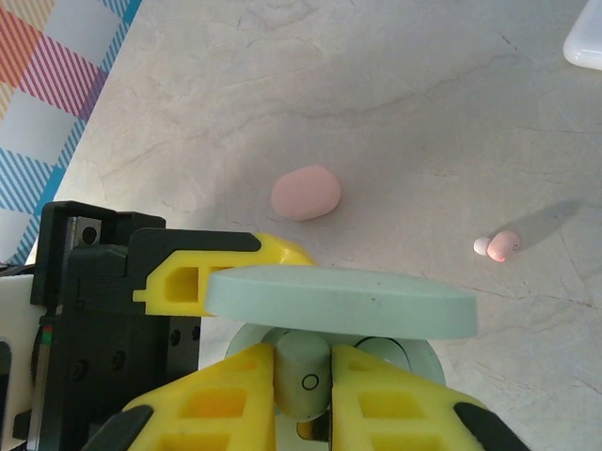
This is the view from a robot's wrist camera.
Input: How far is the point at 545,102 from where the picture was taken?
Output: Maybe 0.259 m.
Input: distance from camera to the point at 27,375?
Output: 0.113 m or so.
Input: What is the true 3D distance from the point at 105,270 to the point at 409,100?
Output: Estimated: 0.277 m.
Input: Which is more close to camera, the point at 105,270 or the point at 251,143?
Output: The point at 105,270 is closer.
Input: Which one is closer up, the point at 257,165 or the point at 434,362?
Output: The point at 434,362 is nearer.
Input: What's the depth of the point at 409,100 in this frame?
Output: 0.309 m, roughly.
